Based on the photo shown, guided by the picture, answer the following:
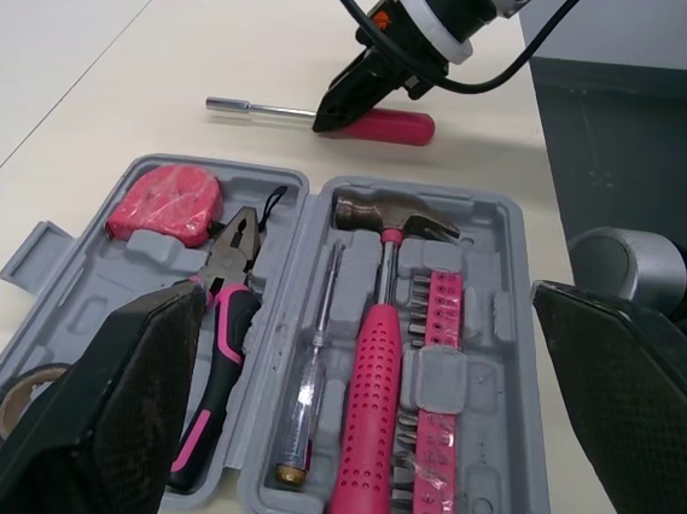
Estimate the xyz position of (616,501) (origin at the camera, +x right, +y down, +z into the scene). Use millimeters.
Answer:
(43, 38, 76)

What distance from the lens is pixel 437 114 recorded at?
37.0cm

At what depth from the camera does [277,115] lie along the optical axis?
1.197ft

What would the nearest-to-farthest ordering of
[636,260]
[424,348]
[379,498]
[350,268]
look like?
[379,498], [424,348], [350,268], [636,260]

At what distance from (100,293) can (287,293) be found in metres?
0.102

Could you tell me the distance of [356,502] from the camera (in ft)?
0.602

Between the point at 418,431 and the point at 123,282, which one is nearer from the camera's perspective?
the point at 418,431

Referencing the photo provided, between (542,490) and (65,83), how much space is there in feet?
1.452

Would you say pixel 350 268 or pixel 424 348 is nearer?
pixel 424 348

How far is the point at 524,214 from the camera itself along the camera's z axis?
0.305m

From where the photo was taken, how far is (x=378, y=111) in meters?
0.344

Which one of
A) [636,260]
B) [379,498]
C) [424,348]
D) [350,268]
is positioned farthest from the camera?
[636,260]

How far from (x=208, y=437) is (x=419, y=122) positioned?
0.245m

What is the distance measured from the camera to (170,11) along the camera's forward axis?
475mm

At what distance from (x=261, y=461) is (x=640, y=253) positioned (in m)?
0.298

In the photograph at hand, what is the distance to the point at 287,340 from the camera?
22.5 cm

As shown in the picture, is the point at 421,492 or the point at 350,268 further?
the point at 350,268

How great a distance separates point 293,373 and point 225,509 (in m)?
0.062

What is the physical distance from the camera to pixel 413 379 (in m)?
0.218

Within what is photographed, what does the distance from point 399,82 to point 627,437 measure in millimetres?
274

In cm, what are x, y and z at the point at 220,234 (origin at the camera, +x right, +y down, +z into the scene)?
(-7.1, -1.3, 27.3)

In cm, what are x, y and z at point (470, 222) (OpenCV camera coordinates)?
(7.7, -2.1, 29.0)

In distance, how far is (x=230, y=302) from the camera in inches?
9.45
